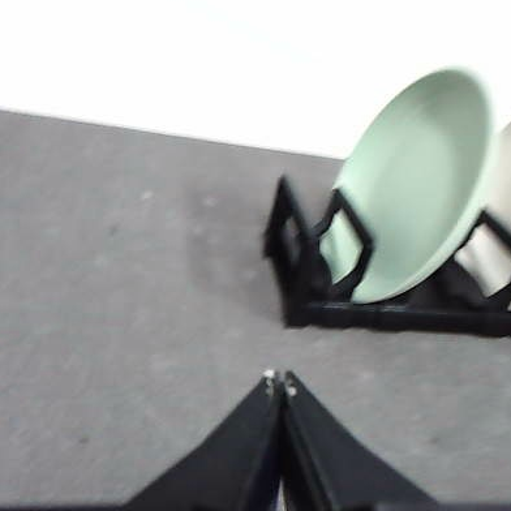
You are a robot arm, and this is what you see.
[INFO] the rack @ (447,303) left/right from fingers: right by 6 inches
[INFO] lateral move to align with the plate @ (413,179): right by 5 inches
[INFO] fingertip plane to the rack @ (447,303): 15 inches
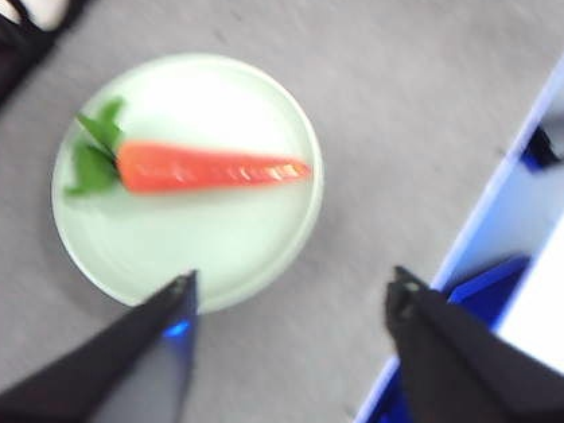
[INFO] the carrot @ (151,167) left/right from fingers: left by 4 inches
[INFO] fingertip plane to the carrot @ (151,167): 12 inches
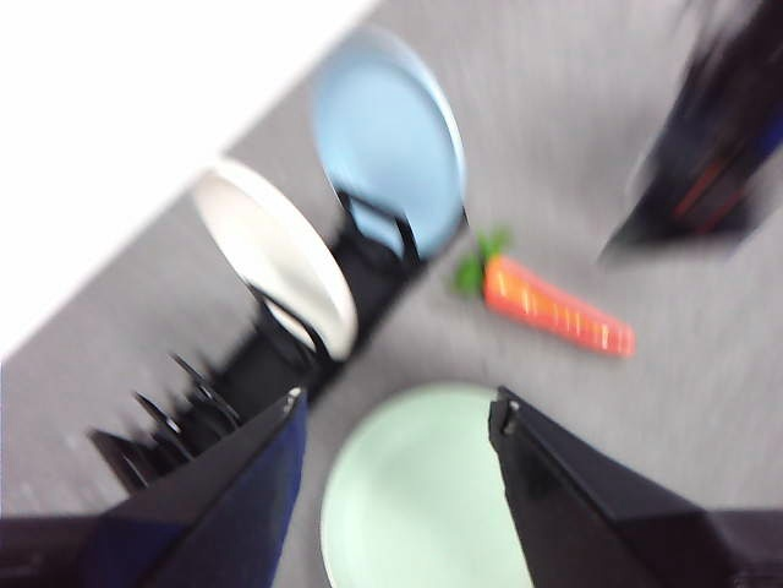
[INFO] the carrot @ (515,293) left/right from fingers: right by 4 inches
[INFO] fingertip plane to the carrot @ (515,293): 15 inches
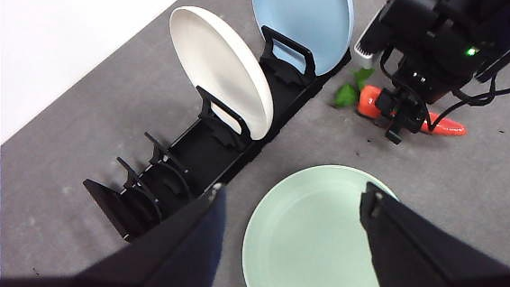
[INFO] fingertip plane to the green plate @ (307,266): 11 inches
